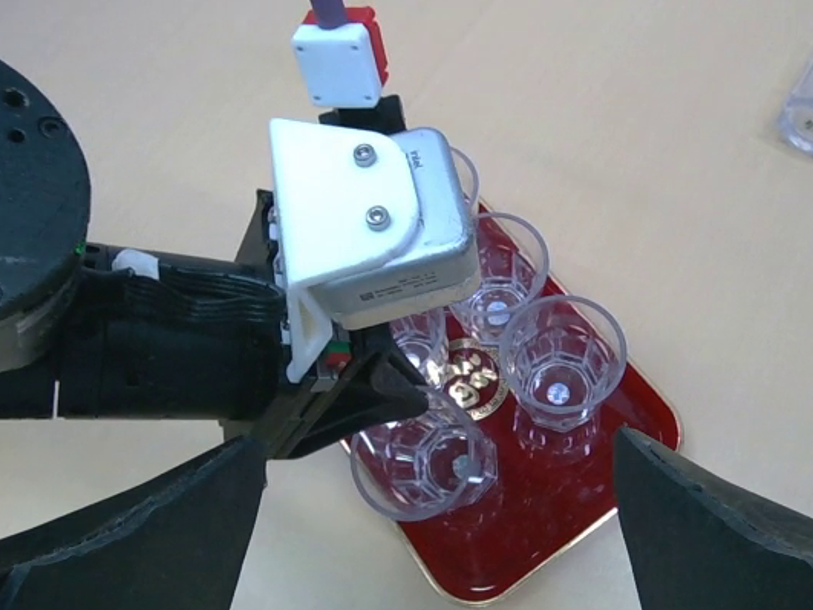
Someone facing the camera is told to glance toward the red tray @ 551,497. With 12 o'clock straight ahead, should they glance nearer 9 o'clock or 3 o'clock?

9 o'clock

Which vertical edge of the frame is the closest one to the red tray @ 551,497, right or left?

right

